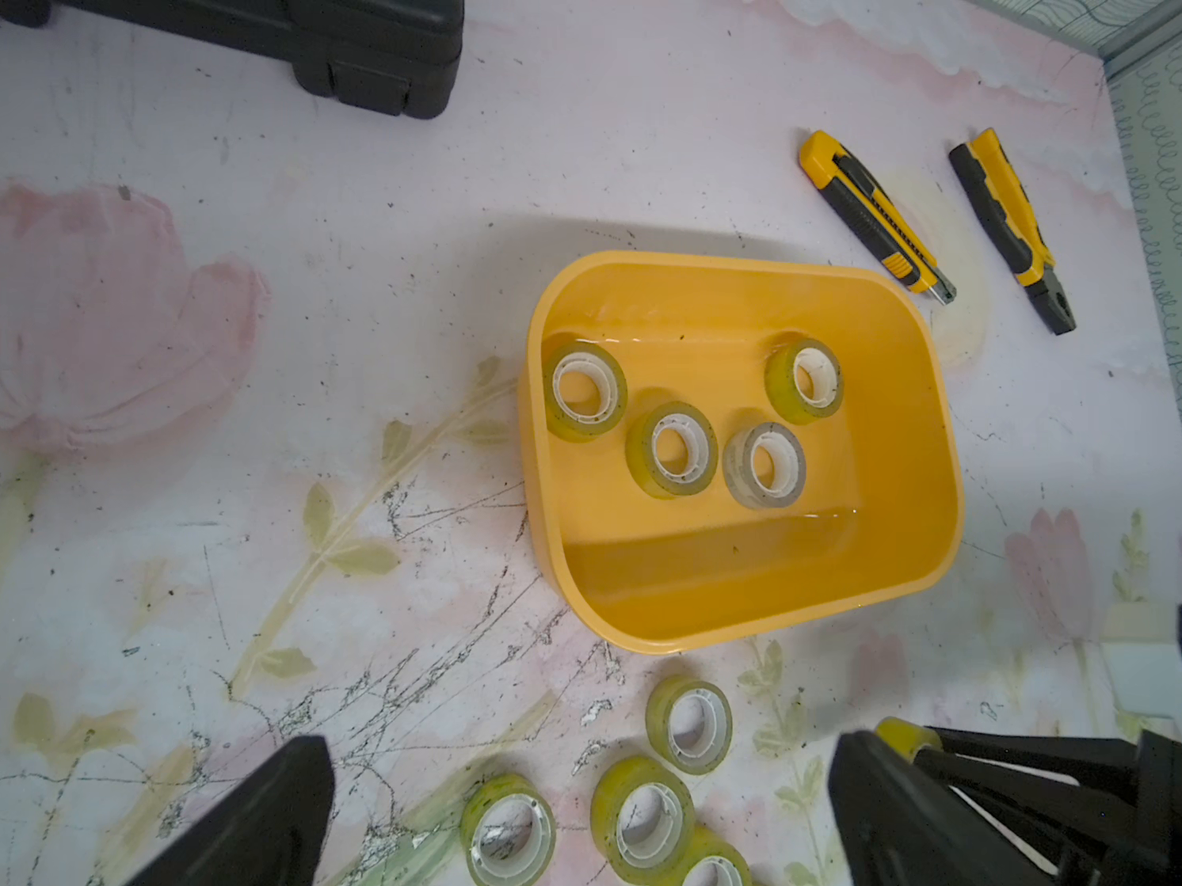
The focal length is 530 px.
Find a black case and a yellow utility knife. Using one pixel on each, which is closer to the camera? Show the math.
Black case: at (372, 54), depth ≈ 23.4 cm
Yellow utility knife: at (842, 180), depth ≈ 36.9 cm
Depths: 23.4 < 36.9
Answer: black case
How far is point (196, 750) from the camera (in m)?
0.21
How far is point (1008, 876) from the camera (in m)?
0.06
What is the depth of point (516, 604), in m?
0.26
